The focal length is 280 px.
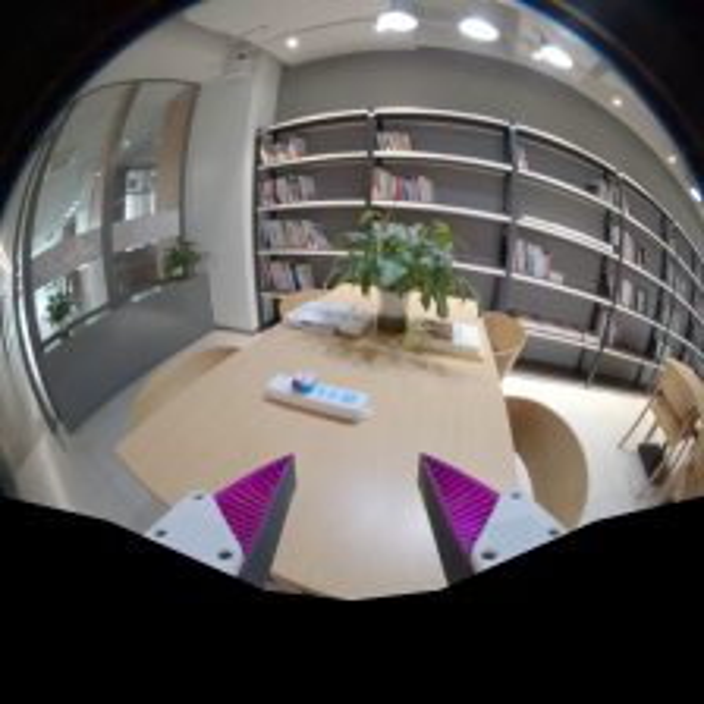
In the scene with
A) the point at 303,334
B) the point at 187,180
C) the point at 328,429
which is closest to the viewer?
the point at 328,429

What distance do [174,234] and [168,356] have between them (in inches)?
53.15

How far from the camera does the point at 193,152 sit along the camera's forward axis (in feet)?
6.407

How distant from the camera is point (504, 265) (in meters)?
1.857

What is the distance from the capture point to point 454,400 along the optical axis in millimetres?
533

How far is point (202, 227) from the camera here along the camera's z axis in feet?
7.512

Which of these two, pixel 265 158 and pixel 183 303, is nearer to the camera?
pixel 265 158

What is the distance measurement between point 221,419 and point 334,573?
0.345m

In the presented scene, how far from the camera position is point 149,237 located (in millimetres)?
2031

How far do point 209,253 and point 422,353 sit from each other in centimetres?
255.3

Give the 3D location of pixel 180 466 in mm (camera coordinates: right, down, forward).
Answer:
(-277, 186, 349)

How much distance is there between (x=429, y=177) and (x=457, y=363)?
187.8cm

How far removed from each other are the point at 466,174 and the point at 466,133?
396 millimetres

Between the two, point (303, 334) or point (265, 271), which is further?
point (265, 271)

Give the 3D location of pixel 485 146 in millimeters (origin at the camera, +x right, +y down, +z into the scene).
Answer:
(1070, -1650, 1527)

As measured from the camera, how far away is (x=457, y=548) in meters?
0.071

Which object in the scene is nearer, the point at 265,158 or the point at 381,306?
the point at 381,306

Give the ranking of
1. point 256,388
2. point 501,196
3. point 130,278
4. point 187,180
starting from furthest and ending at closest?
1. point 187,180
2. point 130,278
3. point 501,196
4. point 256,388

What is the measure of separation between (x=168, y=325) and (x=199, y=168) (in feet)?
5.474

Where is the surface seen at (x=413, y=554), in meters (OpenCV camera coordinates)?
(0.072, 0.243, 0.254)

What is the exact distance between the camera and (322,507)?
0.320 m

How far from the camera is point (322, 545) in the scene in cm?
26.8

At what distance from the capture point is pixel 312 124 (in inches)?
70.85
